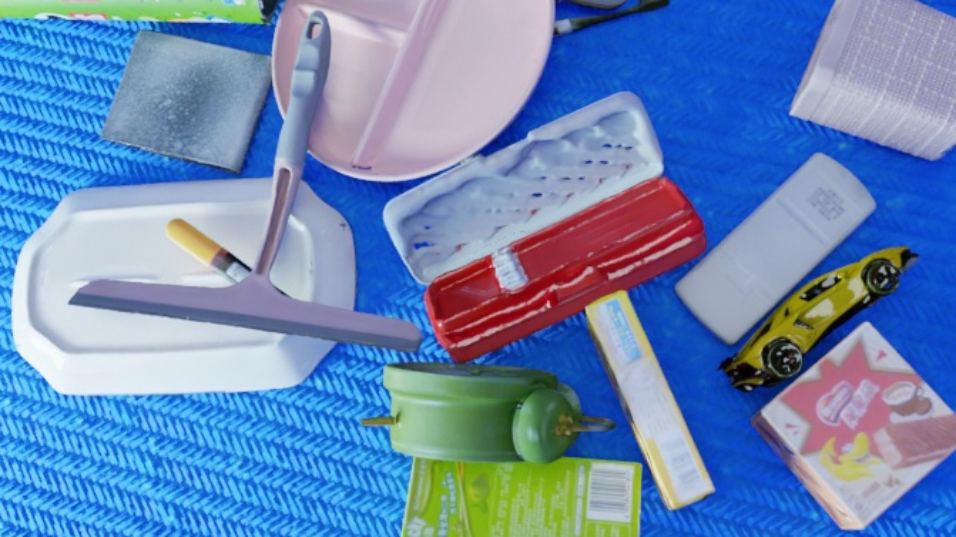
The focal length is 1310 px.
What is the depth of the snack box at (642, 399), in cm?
86.9
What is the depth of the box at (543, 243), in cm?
90.6
